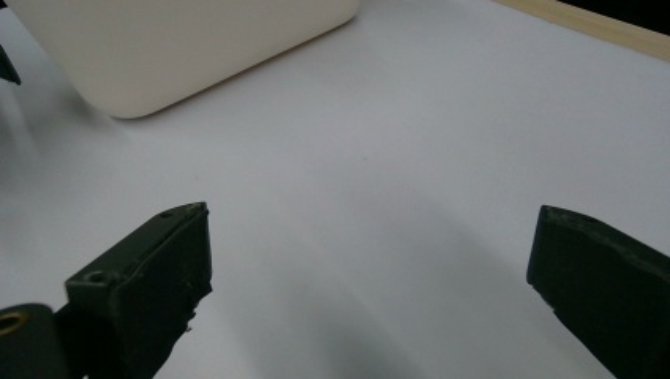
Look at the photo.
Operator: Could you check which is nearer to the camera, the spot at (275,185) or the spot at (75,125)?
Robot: The spot at (275,185)
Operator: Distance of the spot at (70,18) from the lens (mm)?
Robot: 182 mm
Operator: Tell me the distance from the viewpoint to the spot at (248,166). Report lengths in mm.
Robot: 216 mm
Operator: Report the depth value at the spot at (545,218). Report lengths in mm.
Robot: 84 mm
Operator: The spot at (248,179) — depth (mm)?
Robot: 210 mm
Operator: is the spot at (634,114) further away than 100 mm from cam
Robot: Yes
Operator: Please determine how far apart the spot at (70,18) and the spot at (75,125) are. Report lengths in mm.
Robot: 92 mm
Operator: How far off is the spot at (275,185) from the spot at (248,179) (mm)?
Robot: 18 mm
